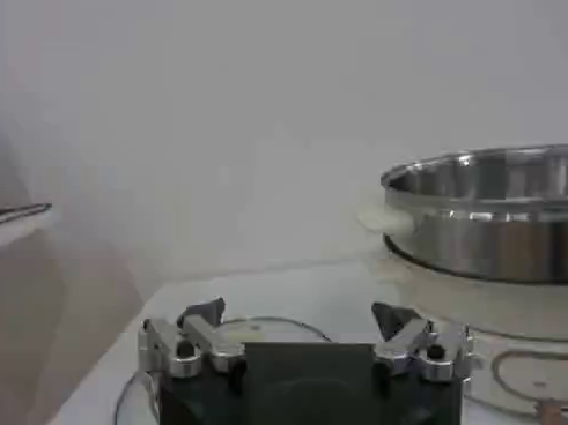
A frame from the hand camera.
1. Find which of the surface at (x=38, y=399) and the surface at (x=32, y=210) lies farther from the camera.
The surface at (x=38, y=399) sits farther back.
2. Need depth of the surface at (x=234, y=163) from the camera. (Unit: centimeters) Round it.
About 77 cm.
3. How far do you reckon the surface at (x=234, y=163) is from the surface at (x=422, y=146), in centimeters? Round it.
Roughly 37 cm in a straight line.
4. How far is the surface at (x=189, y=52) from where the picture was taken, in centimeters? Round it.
It's 72 cm away.
